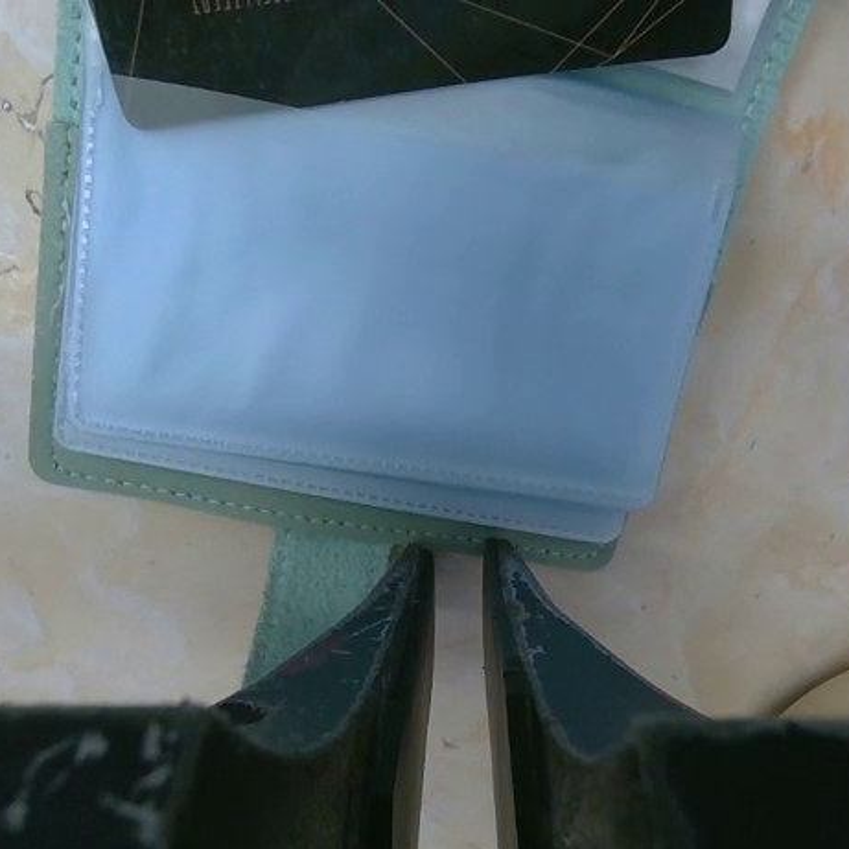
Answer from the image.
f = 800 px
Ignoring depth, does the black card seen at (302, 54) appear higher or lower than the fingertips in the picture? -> higher
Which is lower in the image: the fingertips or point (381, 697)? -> point (381, 697)
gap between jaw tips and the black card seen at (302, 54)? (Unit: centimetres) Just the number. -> 9
